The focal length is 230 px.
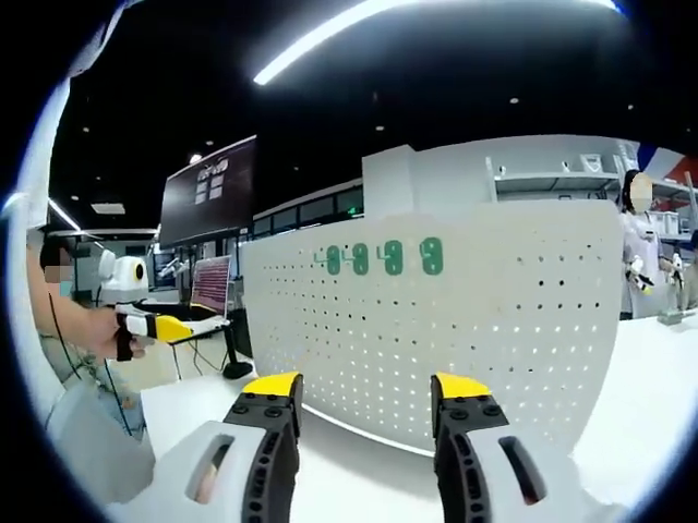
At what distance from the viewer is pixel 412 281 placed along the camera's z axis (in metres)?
0.282

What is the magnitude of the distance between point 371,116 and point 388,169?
0.780 metres

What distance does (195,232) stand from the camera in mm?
699

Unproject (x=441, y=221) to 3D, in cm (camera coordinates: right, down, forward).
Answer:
(9.3, -5.5, 25.7)

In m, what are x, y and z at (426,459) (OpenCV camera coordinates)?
(0.102, 0.302, 0.260)

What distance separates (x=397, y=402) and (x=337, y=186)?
389.7 centimetres

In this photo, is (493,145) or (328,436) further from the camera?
(493,145)

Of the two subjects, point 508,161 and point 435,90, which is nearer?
point 435,90

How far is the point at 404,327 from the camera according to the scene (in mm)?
291

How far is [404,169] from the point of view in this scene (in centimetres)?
270.1

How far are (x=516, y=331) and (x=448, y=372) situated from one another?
0.099 metres

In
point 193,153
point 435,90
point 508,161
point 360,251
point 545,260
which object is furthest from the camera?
point 193,153

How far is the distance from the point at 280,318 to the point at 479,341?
0.369 meters

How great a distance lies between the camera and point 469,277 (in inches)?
9.50

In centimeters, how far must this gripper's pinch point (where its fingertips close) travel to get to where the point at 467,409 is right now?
6.6

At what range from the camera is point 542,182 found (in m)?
1.636

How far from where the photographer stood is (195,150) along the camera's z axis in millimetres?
2266

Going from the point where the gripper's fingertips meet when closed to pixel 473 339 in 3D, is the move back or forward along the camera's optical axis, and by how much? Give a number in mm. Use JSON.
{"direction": "forward", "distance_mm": 112}

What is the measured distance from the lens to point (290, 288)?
1.378 ft

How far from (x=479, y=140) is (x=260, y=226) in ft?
15.700

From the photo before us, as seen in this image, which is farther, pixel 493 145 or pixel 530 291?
pixel 493 145

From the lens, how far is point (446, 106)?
76.00 inches

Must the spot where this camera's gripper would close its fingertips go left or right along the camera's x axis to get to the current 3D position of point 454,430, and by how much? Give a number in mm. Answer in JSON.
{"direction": "right", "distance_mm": 18}

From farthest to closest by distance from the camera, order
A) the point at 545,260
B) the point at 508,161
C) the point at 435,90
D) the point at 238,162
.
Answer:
the point at 508,161
the point at 435,90
the point at 238,162
the point at 545,260

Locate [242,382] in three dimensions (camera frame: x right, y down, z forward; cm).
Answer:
(-32.8, 31.6, 51.5)

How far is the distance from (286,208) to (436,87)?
3771mm

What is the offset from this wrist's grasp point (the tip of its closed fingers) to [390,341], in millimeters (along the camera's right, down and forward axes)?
(28, 45, 176)
